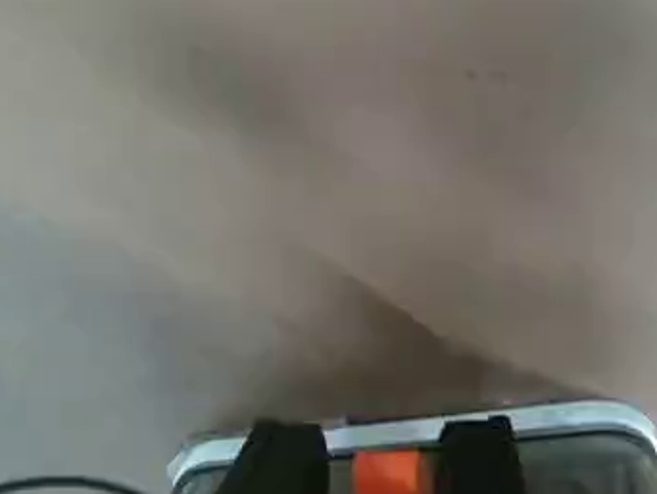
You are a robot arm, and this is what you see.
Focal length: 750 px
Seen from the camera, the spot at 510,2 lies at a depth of 132 mm.
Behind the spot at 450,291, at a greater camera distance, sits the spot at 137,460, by 45 mm.
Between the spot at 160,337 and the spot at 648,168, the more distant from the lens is the spot at 160,337.
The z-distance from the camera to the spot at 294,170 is 158 mm.
